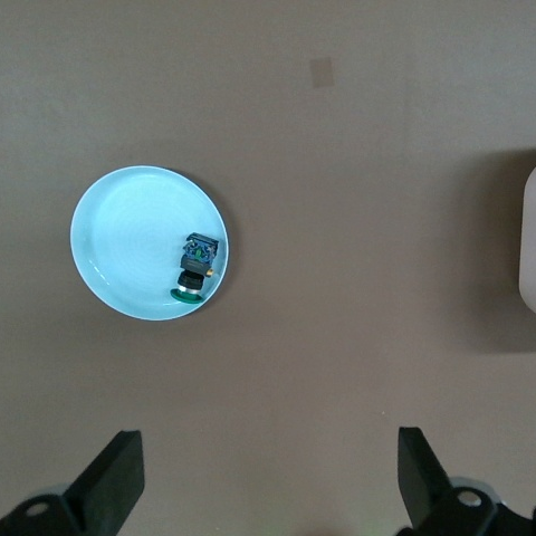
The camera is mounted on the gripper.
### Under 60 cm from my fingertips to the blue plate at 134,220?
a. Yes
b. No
a

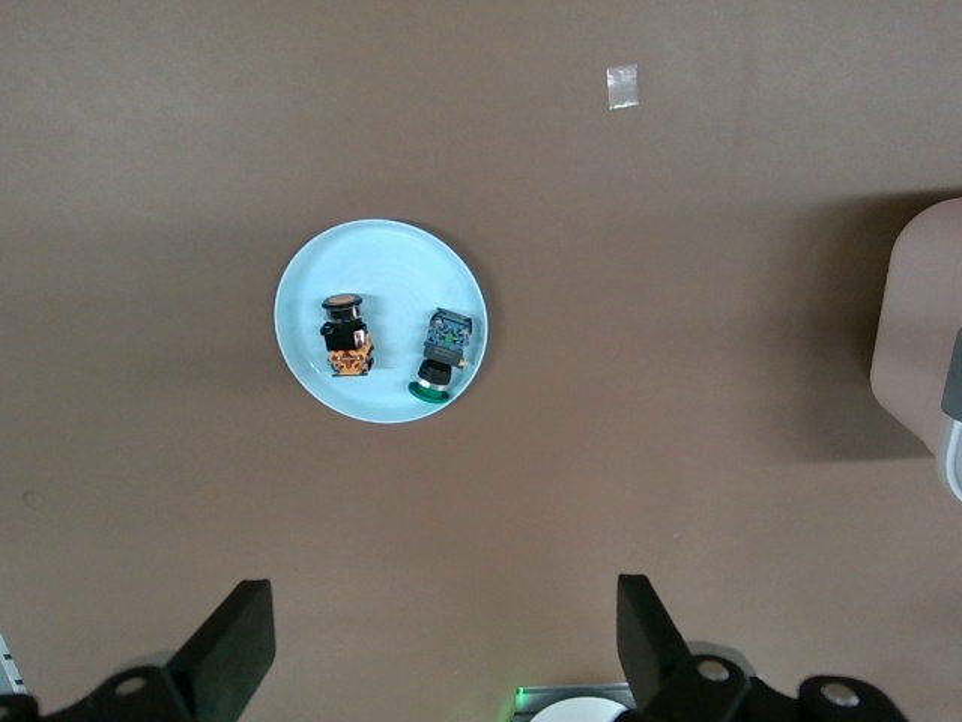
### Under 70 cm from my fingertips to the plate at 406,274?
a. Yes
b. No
a

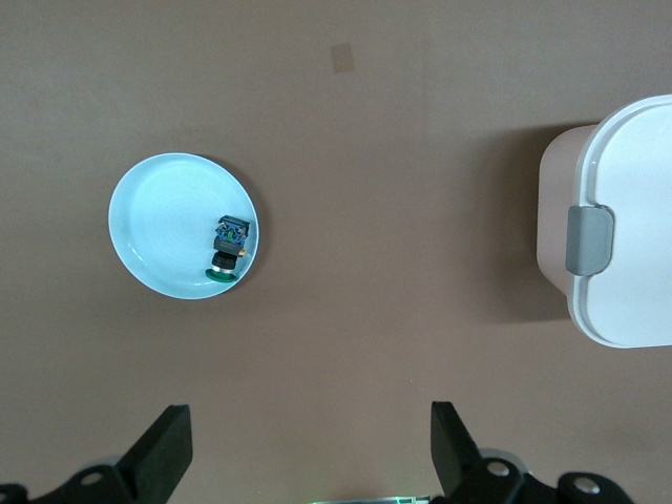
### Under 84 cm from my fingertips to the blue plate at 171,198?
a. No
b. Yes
b

